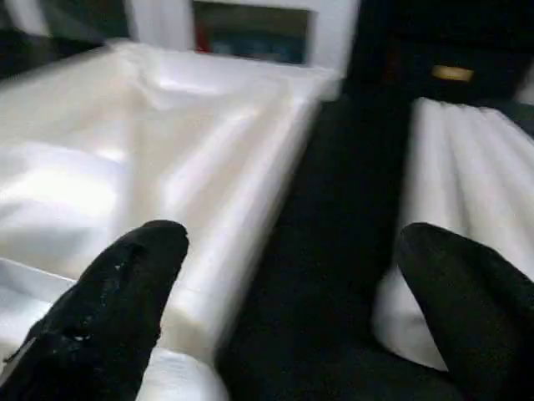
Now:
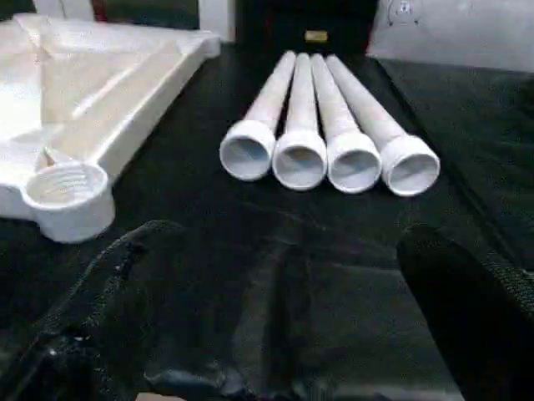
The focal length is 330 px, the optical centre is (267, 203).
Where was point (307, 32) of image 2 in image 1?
[441, 69]
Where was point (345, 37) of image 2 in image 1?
[494, 75]
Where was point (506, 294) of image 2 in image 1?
on the gripper
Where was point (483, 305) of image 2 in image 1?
on the gripper
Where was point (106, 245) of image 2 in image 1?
out of view
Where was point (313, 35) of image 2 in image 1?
[449, 72]
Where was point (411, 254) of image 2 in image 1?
on the gripper
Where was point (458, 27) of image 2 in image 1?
out of view
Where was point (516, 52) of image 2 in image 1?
out of view
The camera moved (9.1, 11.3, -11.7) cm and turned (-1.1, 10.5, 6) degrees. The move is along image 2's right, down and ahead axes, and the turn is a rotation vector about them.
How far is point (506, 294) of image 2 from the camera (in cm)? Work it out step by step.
In image 1: it moves with the camera, so can't triangulate
Depth by eye ≈ 6.0 cm
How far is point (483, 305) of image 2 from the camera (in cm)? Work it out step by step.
In image 1: it moves with the camera, so can't triangulate
Depth by eye ≈ 6.5 cm
